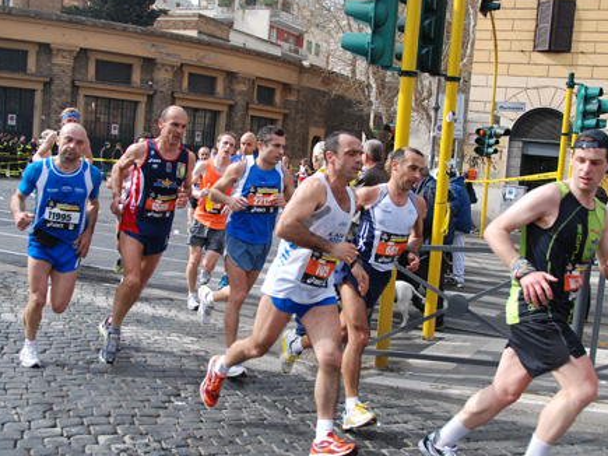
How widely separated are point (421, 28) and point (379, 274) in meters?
2.57

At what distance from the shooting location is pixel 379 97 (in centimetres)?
3288

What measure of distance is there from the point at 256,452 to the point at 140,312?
3970 millimetres

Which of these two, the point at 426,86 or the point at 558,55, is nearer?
the point at 558,55

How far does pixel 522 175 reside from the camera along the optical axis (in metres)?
23.6

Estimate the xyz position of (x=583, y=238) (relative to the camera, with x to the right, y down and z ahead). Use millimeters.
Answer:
(1498, 56, 3808)

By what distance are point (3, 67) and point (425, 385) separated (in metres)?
35.9

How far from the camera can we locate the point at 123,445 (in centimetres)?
416

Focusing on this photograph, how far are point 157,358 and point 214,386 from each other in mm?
1482

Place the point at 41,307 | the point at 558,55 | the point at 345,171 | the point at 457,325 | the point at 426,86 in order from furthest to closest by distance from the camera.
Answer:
the point at 426,86 → the point at 558,55 → the point at 457,325 → the point at 41,307 → the point at 345,171

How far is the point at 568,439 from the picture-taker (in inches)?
193

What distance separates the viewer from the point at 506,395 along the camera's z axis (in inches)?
152

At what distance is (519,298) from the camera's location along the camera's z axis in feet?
12.7

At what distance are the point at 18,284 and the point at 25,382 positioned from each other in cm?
409

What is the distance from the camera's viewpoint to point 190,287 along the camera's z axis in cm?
835

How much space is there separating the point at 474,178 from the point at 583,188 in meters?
19.2

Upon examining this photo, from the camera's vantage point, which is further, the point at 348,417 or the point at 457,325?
the point at 457,325

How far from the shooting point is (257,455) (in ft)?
13.7

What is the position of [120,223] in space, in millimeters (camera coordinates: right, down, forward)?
(-1508, -41, 5970)

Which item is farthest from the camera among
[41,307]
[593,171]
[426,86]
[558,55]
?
[426,86]

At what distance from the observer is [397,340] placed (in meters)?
7.43

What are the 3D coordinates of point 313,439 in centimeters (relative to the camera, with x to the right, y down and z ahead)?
(6, 130, 443)
